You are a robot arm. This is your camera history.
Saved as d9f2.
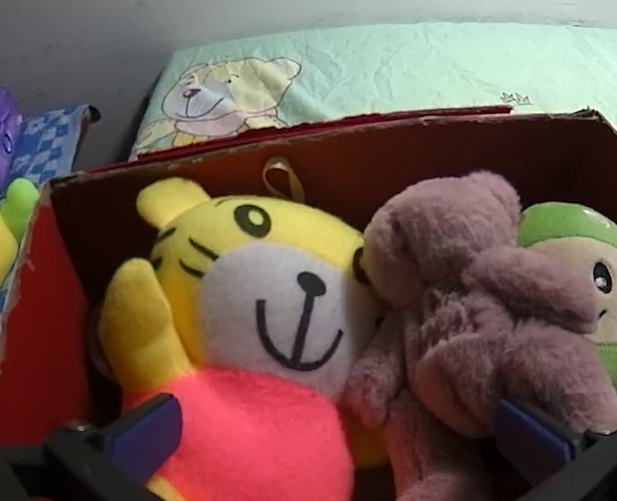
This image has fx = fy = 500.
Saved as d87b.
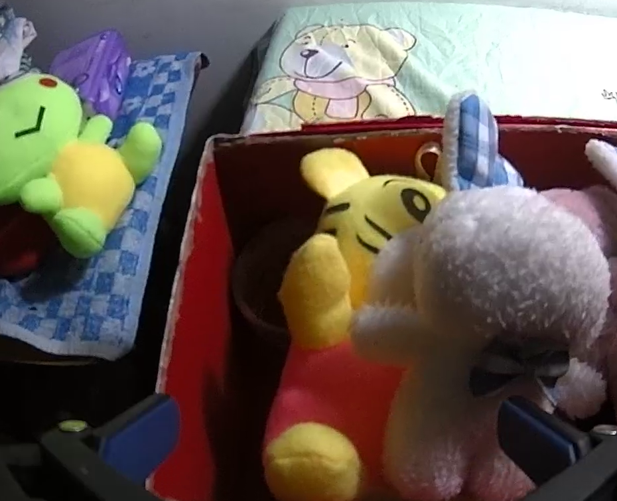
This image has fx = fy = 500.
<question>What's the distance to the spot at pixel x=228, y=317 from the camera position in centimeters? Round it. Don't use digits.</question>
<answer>Twenty-seven centimetres</answer>
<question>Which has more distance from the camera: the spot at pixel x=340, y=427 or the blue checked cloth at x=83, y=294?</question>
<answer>The blue checked cloth at x=83, y=294</answer>
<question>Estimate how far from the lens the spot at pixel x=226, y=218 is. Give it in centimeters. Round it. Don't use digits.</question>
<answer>Twenty-eight centimetres</answer>
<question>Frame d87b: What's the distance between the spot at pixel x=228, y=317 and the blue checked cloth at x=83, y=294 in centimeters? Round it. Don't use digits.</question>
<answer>Nineteen centimetres</answer>
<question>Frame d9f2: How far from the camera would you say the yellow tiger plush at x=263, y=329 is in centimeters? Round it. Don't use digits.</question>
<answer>Seventeen centimetres</answer>
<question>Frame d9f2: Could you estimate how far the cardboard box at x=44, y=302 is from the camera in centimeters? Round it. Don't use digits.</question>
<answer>Twenty centimetres</answer>
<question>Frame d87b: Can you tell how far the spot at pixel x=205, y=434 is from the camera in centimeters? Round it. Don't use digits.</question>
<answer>Twenty-two centimetres</answer>
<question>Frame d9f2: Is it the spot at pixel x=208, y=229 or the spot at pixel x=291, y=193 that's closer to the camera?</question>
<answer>The spot at pixel x=208, y=229</answer>
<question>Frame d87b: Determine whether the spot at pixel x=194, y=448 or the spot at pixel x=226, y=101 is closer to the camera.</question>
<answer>The spot at pixel x=194, y=448</answer>
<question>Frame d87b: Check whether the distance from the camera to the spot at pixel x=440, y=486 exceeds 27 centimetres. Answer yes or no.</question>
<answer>No</answer>
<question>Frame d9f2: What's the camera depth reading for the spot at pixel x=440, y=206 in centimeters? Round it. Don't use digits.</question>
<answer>Eighteen centimetres</answer>
